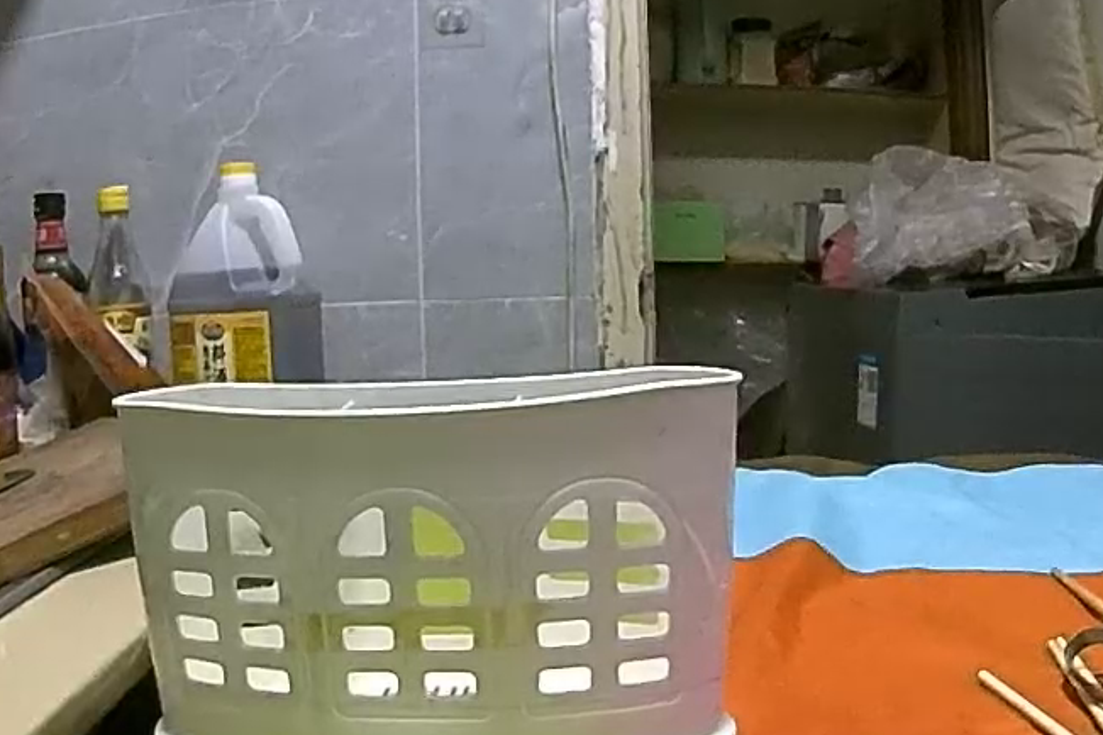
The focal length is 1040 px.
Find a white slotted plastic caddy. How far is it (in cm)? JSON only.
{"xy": [441, 598], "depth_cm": 28.0}
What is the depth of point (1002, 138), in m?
1.79
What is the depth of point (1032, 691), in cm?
36.6
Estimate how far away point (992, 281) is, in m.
1.31
